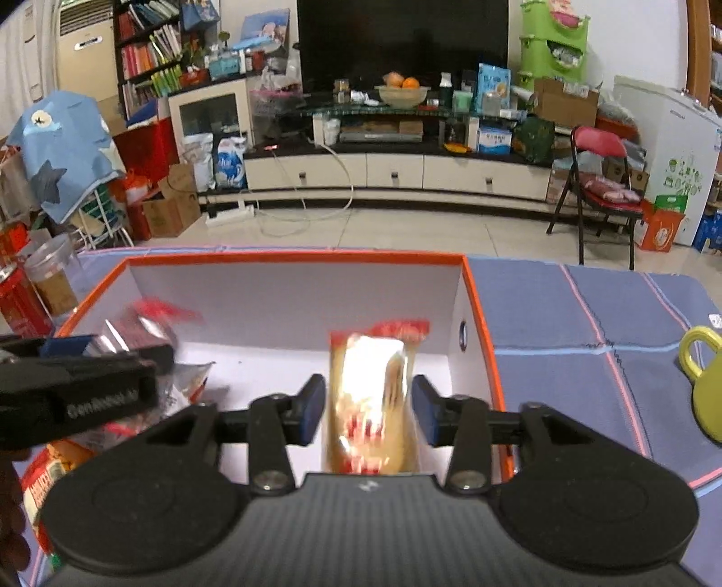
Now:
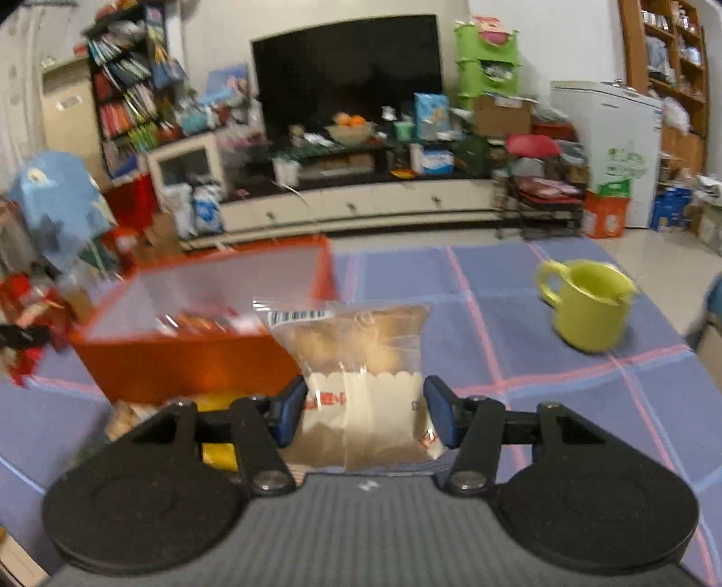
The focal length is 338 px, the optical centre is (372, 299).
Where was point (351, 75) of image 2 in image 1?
[408, 34]
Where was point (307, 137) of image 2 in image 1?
[353, 94]
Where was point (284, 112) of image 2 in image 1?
[326, 66]
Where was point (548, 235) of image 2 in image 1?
[600, 239]
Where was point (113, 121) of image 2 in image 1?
[134, 63]
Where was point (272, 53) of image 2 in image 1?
[318, 1]
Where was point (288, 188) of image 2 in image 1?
[325, 149]
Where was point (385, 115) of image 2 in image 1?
[443, 82]
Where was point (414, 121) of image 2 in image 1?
[474, 92]
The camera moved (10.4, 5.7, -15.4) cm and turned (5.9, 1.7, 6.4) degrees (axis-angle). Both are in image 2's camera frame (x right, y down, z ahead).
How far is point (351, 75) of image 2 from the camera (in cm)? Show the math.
Same point in image 1: (408, 34)
Lens distortion: too large to triangulate
Depth ≈ 145.2 cm
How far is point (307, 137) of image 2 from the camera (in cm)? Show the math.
Same point in image 1: (353, 94)
Lens distortion: too large to triangulate
Depth ≈ 153.4 cm
